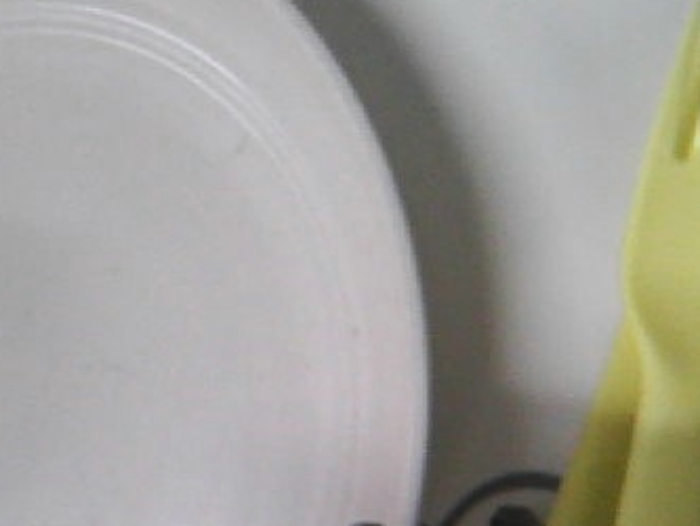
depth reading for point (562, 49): 18 cm
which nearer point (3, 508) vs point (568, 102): point (568, 102)
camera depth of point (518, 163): 17 cm
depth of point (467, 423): 17 cm
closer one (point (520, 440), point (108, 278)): point (520, 440)
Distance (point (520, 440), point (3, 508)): 10 cm
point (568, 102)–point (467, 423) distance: 6 cm
